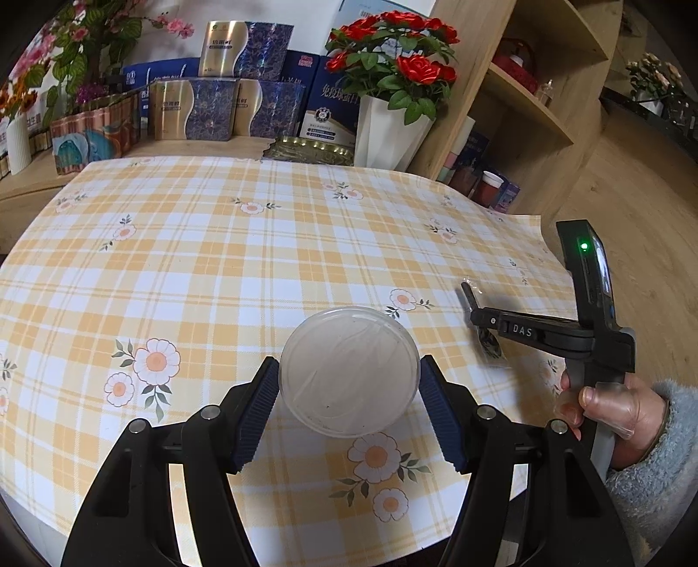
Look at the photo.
How far away does point (377, 417) sit from the point where this was shot?
A: 116 millimetres
B: 60 millimetres
A
Which one is closer to the lens, point (253, 104) or point (340, 352), in this image?
A: point (253, 104)
B: point (340, 352)
B
Along the viewing direction, how far away is point (359, 510)?
A: 131 millimetres
B: 82 millimetres
C: 51 millimetres
D: 32 millimetres
A
how far away is point (143, 313) from the camera in this shot
A: 177 millimetres
B: 319 millimetres
A
What is the distance between point (253, 104) and point (512, 180), measured point to point?
A: 846 millimetres
B: 1231 millimetres
A
between point (512, 180) and point (535, 299) which is further from camera
A: point (535, 299)
B: point (512, 180)
B
I want to know how far point (535, 299) is from point (143, 313).
A: 1191 millimetres
B: 2578 millimetres
C: 550 millimetres
C
